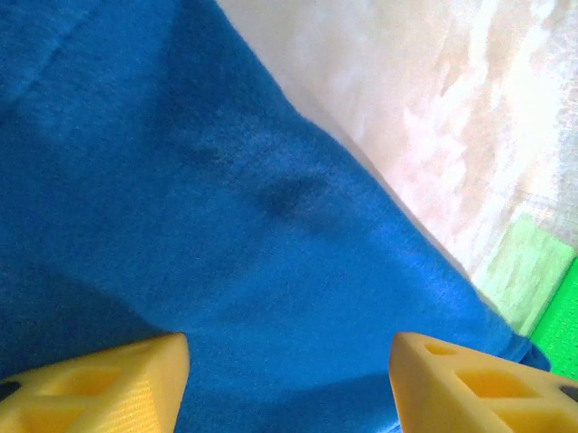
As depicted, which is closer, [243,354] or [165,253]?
[165,253]

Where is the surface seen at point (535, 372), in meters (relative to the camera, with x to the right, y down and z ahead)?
(0.050, 0.030, 0.069)

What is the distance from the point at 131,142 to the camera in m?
0.072

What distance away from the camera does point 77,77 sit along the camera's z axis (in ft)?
0.201

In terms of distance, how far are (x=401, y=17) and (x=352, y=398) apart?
0.499 feet

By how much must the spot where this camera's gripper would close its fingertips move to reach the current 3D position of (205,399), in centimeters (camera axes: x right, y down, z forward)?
(-2.5, 2.1, 1.4)

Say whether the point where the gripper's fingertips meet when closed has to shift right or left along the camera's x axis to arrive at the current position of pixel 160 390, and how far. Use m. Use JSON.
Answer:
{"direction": "left", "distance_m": 0.028}

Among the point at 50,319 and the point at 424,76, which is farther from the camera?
the point at 424,76

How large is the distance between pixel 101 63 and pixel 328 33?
0.054 m

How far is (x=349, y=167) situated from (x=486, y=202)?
0.140 m

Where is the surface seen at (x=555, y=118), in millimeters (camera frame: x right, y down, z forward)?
(182, -67, 235)

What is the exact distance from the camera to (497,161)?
0.194 meters

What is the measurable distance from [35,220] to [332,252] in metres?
0.082

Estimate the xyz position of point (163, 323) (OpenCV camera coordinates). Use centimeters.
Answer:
(-3.0, 2.6, 8.8)

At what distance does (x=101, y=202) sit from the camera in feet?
0.236

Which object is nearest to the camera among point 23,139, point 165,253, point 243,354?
point 23,139

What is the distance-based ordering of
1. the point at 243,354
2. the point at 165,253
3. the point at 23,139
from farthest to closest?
1. the point at 243,354
2. the point at 165,253
3. the point at 23,139

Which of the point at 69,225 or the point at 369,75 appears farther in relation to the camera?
the point at 369,75

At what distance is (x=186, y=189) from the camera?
8.2 centimetres

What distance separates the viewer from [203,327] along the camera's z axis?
3.78 inches

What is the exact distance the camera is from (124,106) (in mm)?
68

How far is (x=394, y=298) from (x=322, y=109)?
3.73 inches

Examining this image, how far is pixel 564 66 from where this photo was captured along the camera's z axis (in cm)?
20.7

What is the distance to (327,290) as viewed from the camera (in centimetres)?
12.4

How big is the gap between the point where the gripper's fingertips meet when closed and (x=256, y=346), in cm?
2.1

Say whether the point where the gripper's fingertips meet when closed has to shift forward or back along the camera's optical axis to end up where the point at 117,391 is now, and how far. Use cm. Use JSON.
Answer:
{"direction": "back", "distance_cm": 3.1}

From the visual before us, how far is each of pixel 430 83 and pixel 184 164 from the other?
0.094 metres
